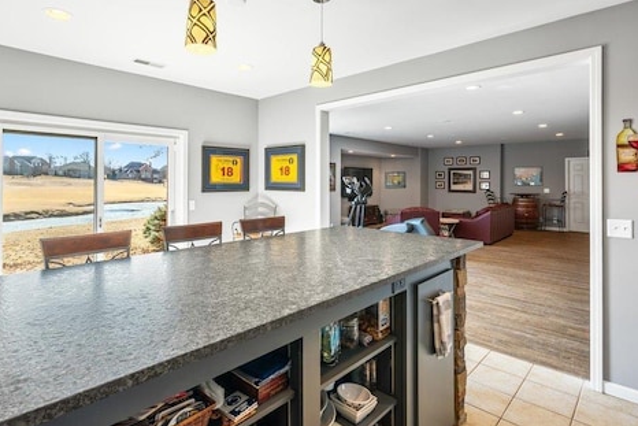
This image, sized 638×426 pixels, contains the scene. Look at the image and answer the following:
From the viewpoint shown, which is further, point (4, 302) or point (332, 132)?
point (332, 132)

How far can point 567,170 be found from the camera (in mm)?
9638

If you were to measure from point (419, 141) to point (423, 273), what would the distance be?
27.6 ft

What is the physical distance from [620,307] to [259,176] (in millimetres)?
3672

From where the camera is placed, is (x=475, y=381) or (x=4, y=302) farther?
(x=475, y=381)

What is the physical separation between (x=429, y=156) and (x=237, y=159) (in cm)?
883

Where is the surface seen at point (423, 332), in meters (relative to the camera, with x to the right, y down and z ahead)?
(0.47, 0.55, 1.73)

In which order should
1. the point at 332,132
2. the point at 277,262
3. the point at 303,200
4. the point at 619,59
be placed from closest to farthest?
the point at 277,262, the point at 619,59, the point at 303,200, the point at 332,132

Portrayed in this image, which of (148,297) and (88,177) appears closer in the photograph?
(148,297)

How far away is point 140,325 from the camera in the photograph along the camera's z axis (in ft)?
2.90

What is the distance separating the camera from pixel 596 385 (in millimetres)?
2573

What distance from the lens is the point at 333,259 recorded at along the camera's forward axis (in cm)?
168

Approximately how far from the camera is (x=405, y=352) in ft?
5.42

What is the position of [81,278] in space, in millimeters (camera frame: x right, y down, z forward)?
(-937, 255, 1275)

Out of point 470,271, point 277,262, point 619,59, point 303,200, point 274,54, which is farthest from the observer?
point 470,271

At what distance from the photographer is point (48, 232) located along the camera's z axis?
3.02 metres

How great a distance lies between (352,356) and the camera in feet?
4.93

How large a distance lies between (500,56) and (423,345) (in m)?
2.33

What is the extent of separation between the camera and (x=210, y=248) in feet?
6.19

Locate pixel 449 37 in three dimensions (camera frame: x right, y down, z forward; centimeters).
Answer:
(103, -143, 278)

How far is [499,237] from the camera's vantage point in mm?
8165

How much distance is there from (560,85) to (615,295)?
9.19 ft

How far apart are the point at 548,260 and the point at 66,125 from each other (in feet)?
23.2
